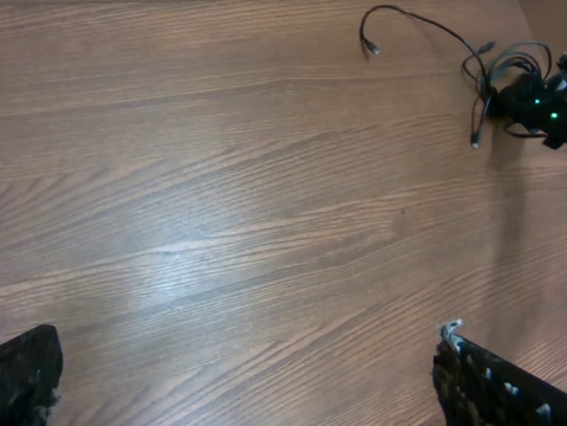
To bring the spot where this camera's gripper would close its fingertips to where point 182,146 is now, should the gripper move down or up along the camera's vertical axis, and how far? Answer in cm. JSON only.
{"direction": "up", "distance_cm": 13.0}

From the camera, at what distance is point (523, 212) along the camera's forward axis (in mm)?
763

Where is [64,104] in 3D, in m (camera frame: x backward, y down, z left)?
(-0.495, -0.146, 0.297)

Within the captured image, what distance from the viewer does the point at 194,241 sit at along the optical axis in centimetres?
51.7

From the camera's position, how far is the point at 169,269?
497 millimetres

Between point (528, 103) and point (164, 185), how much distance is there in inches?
24.90

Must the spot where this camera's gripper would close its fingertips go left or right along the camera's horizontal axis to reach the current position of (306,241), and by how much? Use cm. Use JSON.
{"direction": "right", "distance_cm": 4.2}

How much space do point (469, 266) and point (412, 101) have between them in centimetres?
31.3

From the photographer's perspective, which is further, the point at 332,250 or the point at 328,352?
the point at 332,250

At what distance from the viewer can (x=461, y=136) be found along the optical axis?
75.2 centimetres

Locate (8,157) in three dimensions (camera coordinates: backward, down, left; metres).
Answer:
(-0.454, -0.069, 0.346)

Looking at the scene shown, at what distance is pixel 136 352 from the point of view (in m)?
0.459

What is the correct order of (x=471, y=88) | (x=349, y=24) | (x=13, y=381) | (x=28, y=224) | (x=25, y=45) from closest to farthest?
(x=13, y=381)
(x=28, y=224)
(x=25, y=45)
(x=349, y=24)
(x=471, y=88)

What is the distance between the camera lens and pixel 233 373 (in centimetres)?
49.6

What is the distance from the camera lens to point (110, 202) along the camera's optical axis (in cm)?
48.8

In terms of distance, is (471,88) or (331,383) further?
(471,88)

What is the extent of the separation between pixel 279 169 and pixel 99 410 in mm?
396

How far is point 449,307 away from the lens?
0.648m

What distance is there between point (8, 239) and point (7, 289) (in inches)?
2.33

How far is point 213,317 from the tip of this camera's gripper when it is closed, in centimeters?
43.1

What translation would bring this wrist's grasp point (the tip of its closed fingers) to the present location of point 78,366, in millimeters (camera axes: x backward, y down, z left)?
(-337, 147, 233)

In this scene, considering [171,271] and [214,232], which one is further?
[214,232]

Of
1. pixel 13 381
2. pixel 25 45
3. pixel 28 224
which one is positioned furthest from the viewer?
pixel 25 45

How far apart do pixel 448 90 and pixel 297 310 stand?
52.9cm

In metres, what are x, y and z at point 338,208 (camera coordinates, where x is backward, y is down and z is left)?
(-0.614, -0.006, -0.085)

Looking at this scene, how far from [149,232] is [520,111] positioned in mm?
670

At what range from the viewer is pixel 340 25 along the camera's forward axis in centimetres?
70.8
